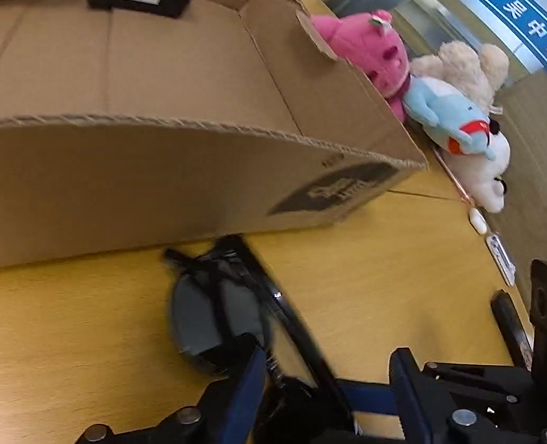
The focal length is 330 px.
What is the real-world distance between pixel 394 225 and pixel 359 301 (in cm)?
11.9

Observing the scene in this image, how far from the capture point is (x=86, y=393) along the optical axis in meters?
0.097

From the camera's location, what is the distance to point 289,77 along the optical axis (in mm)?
284

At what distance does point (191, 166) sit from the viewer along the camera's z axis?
0.098m

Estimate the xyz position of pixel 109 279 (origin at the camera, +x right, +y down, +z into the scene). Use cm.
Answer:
(-7.3, 2.2, 12.8)

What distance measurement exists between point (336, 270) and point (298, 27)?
9.22 inches

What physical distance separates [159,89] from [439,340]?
30.6 cm

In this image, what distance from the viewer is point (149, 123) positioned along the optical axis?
7.4cm

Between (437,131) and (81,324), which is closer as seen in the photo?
(81,324)

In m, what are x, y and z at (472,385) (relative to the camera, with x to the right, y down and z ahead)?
(0.115, 0.095, 0.146)

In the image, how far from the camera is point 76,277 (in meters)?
0.118

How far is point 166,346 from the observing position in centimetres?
12.7

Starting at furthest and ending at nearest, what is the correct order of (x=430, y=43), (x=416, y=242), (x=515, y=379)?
(x=430, y=43)
(x=416, y=242)
(x=515, y=379)

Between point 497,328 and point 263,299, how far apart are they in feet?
1.261

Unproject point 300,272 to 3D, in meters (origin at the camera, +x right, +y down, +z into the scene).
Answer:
(0.017, 0.032, 0.199)

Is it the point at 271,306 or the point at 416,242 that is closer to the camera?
the point at 271,306

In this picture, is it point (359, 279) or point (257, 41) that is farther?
point (257, 41)

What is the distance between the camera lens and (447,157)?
0.522 m

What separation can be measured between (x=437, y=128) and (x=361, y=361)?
15.60 inches

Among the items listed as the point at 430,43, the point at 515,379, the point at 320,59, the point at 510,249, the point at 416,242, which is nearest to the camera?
the point at 515,379

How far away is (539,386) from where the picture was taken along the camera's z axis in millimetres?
111

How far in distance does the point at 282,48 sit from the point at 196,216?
0.770 ft

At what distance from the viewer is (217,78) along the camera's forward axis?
0.797 ft
